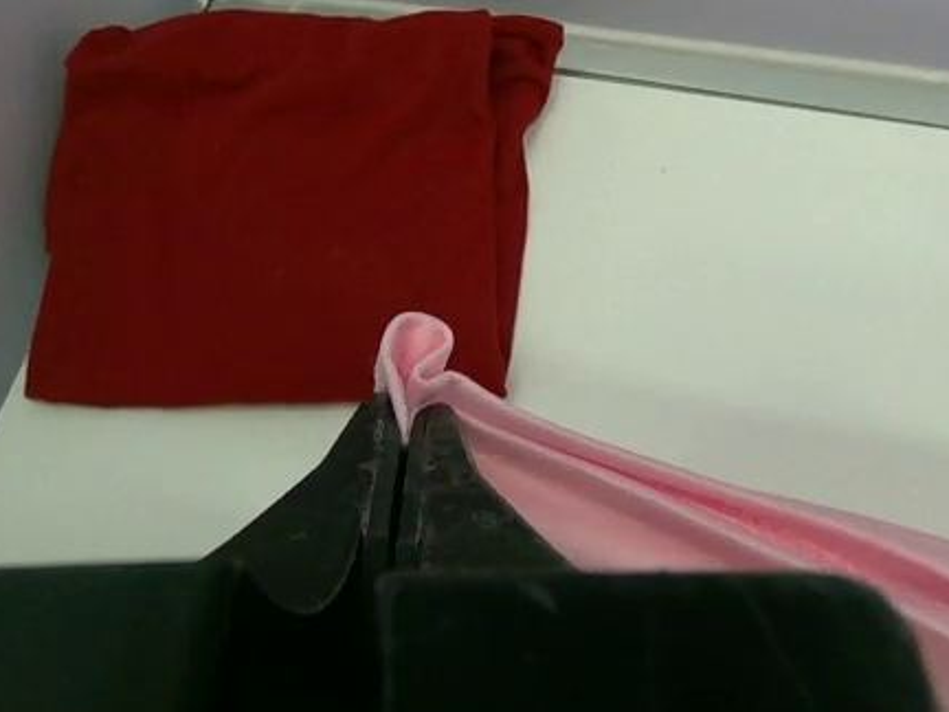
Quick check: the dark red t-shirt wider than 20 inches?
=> no
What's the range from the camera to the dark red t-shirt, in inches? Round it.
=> 17
